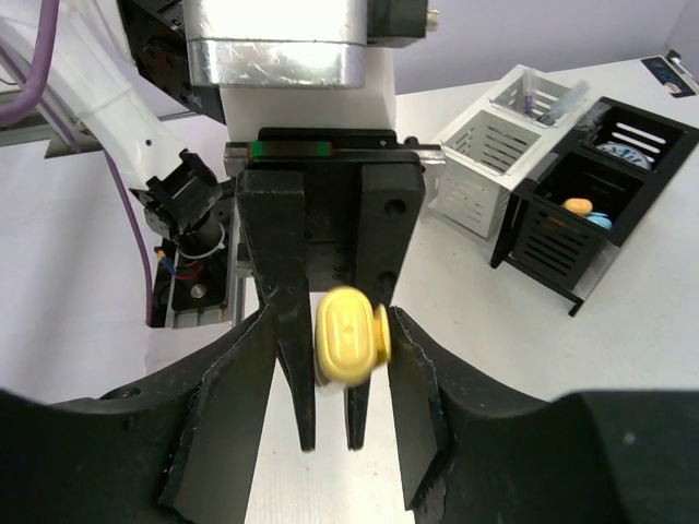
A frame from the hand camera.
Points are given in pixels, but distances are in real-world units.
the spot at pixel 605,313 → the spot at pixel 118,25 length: 51 cm.
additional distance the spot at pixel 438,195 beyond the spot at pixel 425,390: 44 cm.
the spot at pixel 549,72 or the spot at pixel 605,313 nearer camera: The spot at pixel 605,313.
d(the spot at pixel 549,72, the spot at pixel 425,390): 85 cm.
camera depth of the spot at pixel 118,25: 24 cm.
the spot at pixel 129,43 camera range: 24 cm.
